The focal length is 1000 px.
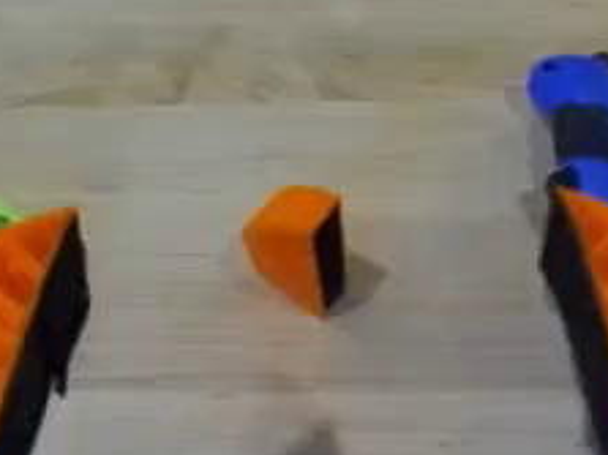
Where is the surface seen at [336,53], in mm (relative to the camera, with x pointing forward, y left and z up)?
(480, -16, 85)

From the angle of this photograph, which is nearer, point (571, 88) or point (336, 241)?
point (336, 241)

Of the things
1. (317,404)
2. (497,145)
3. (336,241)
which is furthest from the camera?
(497,145)

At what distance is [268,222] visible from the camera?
36.9cm

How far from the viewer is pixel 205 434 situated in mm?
412

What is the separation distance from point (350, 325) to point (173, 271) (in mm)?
81

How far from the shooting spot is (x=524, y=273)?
0.430 metres

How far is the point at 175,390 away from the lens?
1.376ft

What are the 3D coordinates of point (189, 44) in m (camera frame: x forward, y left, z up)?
(0.488, 0.057, 0.091)

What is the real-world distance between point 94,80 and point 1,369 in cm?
36.2

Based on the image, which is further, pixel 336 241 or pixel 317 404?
pixel 317 404

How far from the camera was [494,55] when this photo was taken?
47.3 centimetres

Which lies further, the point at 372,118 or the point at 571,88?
the point at 372,118

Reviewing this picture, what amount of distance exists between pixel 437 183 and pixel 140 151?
139 millimetres

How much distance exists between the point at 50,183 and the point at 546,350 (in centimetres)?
23.3

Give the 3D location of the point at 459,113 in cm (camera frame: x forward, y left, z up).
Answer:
(46.3, -7.2, 5.4)

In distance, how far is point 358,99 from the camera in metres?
0.469

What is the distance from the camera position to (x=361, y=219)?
17.51 inches

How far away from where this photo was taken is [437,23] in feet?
1.584

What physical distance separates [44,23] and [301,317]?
0.673 feet

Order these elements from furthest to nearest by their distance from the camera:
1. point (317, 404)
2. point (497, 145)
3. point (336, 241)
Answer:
point (497, 145)
point (317, 404)
point (336, 241)

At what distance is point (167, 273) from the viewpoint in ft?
1.447
